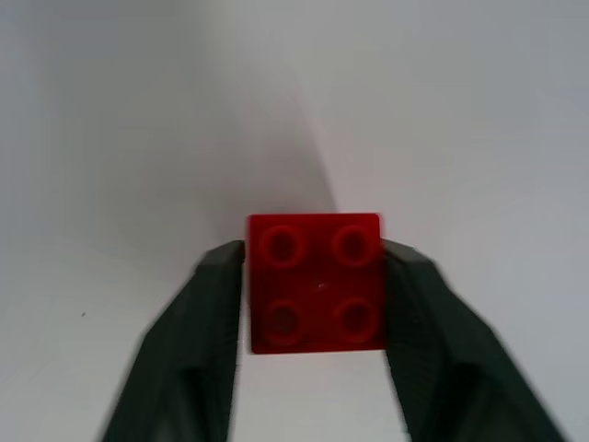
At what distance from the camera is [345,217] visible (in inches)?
3.35

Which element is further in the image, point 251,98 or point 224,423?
point 251,98

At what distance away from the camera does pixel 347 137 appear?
13.0 cm

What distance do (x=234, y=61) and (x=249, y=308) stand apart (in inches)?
3.48

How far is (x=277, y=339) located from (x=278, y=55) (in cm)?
9.8

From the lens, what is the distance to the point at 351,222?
0.085 metres

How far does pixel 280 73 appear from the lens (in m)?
0.129

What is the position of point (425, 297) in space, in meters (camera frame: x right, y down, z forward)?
(0.025, 0.015, 0.067)

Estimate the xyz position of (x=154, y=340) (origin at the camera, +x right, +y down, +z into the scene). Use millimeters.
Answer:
(-23, 21, 63)

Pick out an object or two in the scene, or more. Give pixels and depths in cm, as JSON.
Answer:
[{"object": "red cube", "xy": [316, 282], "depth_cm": 8.2}]

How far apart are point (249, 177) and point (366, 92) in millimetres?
54

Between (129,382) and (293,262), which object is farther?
(293,262)

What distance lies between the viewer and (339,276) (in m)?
0.082

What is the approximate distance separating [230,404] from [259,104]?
0.311 feet

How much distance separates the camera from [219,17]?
0.420ft

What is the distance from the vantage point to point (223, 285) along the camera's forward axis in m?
0.072

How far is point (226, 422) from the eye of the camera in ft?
0.229

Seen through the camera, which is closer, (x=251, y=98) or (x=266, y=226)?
(x=266, y=226)
